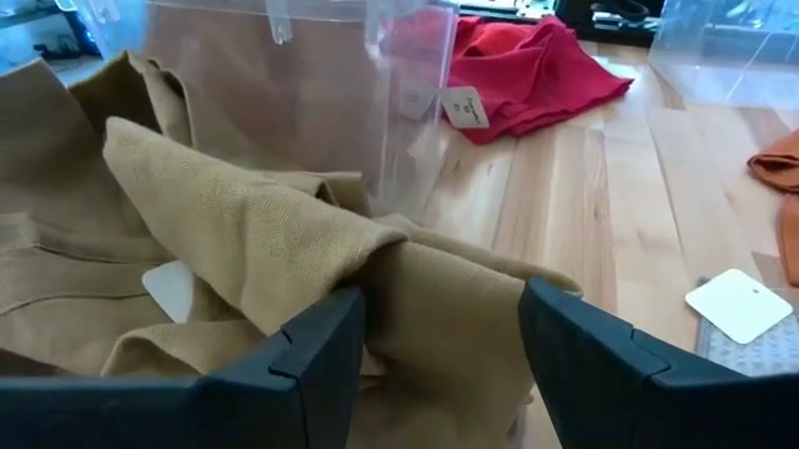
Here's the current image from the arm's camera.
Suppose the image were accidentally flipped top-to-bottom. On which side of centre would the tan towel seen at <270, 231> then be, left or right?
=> left
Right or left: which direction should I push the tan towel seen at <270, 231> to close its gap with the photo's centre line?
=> right
